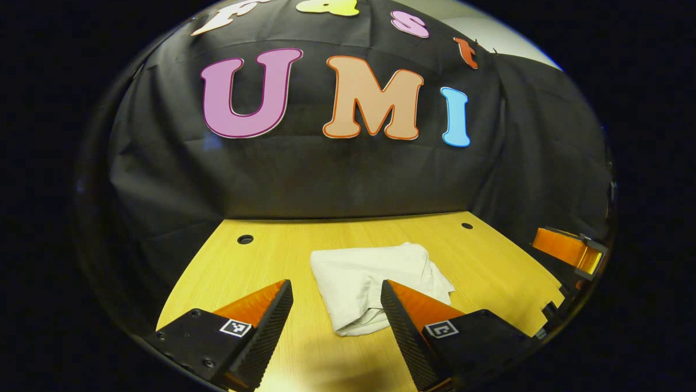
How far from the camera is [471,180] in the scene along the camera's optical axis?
2.179 feet

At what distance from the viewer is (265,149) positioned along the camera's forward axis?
0.486 metres

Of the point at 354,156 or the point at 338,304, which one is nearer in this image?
the point at 338,304

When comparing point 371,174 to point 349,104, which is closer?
point 349,104

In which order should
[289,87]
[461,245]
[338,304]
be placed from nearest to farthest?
[338,304], [289,87], [461,245]

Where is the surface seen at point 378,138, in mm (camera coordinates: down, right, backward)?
(-198, 95, -538)

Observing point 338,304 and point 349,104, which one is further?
point 349,104

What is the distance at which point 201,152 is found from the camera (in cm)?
43.6

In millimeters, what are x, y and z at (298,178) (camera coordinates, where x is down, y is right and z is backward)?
(-60, -153, -553)

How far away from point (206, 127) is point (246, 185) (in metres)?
0.258

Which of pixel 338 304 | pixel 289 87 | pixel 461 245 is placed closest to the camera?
pixel 338 304

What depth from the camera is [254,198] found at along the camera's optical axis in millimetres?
558

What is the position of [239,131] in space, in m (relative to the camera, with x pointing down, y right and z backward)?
(-0.214, -0.309, -0.440)

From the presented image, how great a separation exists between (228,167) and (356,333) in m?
0.599

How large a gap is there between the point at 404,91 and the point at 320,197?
0.475 metres

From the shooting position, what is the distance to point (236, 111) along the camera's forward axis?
1.338 feet

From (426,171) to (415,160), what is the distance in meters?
0.067

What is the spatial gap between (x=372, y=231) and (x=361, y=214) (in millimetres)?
82

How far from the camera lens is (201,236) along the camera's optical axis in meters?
0.537

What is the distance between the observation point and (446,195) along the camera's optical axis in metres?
0.672

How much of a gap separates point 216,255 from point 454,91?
3.322ft

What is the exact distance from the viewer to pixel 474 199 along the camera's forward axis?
71.7 centimetres

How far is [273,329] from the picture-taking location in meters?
0.081
